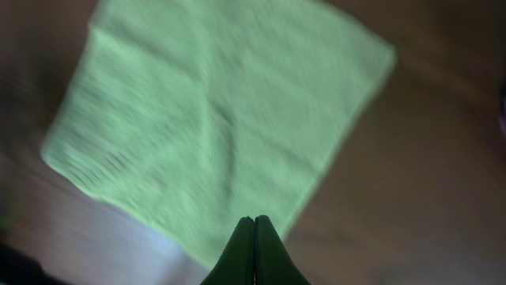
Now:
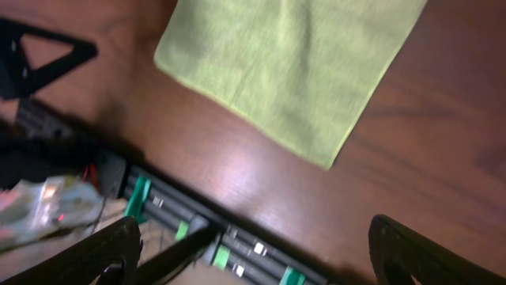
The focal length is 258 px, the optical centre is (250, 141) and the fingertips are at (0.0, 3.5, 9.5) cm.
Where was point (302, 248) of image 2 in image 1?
out of view
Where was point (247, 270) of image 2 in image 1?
out of view
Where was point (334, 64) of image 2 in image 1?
[257, 190]
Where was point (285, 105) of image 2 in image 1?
[209, 231]
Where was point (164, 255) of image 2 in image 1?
out of view
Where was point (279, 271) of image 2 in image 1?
out of view
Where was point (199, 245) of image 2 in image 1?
out of view
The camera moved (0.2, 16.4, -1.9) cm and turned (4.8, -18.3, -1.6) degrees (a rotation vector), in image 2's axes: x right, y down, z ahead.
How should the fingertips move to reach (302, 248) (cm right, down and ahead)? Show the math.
Match in image 1: out of view, so can't triangulate
Estimated depth ≈ 30.2 cm
Right of the camera ≈ 6.1 cm
Down from the camera ≈ 12.7 cm
From the fingertips = (right, down, depth) − fingertips = (6.1, 12.7, 30.2) − (0.0, 3.5, 9.5) = (6.1, 9.2, 20.7) cm
Between the fingers? no
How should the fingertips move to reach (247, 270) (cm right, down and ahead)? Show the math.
Match in image 1: out of view, so can't triangulate
Estimated depth ≈ 30.8 cm
Right of the camera = (x − centre x) × depth ÷ focal length = (247 − 250) × 30.8 ÷ 258 = -0.4 cm
Down from the camera = (y − centre y) × depth ÷ focal length = (270 − 141) × 30.8 ÷ 258 = 15.4 cm
From the fingertips = (right, down, depth) − fingertips = (-0.4, 15.4, 30.8) − (0.0, 3.5, 9.5) = (-0.4, 11.9, 21.3) cm
Between the fingers? no
